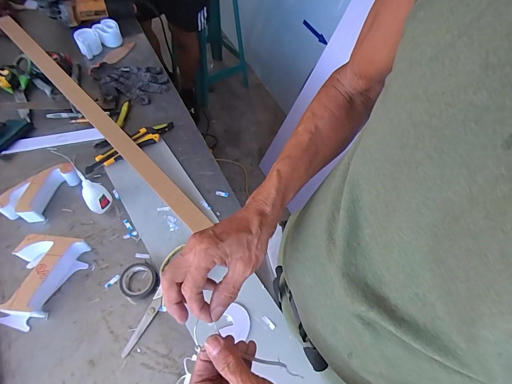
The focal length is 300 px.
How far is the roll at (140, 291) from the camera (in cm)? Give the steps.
Opposite edges: (118, 282), (158, 282)
Actual span ≈ 6.7 cm
Span in pixels = 158 − 118 = 40 px
Depth = focal length × actual span ÷ span in pixels = 300 × 6.7 ÷ 40 = 50.2 cm
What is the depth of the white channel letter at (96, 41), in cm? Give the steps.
Opposite edges: (78, 47), (119, 28)
Actual span ≈ 12.9 cm
Span in pixels = √((119 − 78)² + (47 − 28)²) = 45 px
Depth = focal length × actual span ÷ span in pixels = 300 × 12.9 ÷ 45 = 86.0 cm
